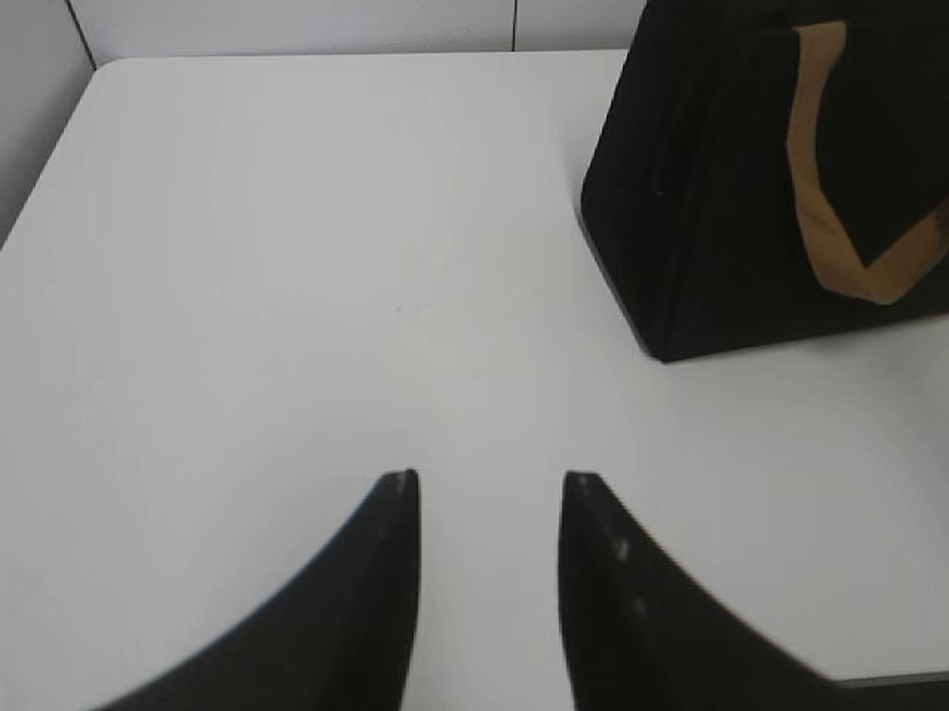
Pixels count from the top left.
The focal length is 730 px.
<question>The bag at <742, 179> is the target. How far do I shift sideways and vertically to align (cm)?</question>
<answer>13.3 cm right, then 1.0 cm up</answer>
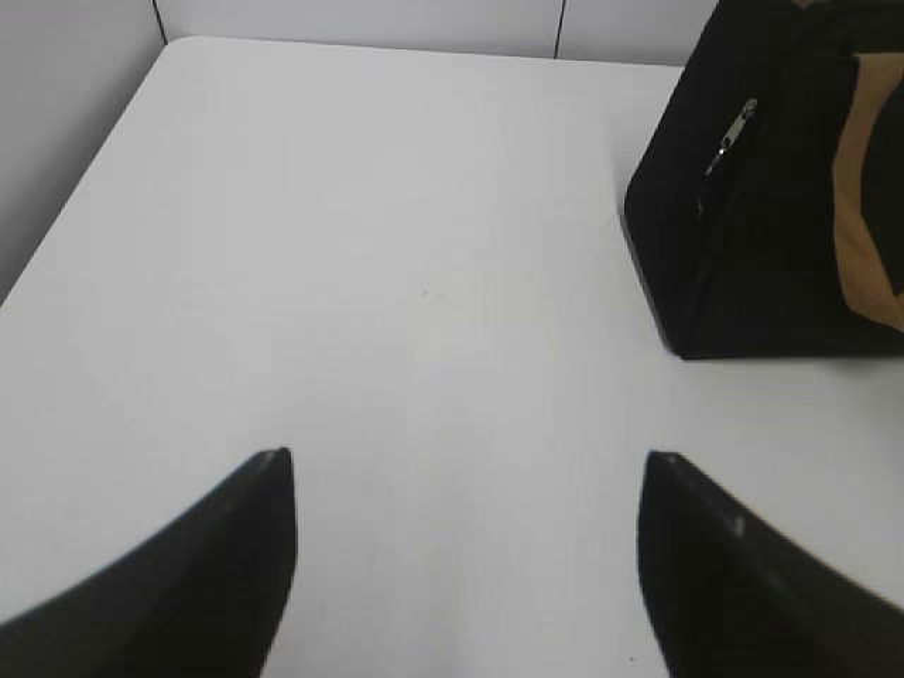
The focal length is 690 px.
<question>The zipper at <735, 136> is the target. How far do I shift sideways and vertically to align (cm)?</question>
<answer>14.5 cm right, then 2.9 cm up</answer>
